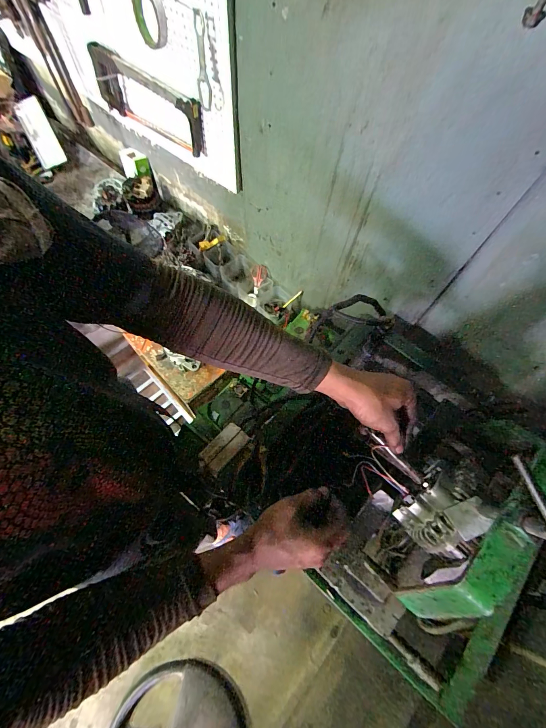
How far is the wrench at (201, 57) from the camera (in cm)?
63.3
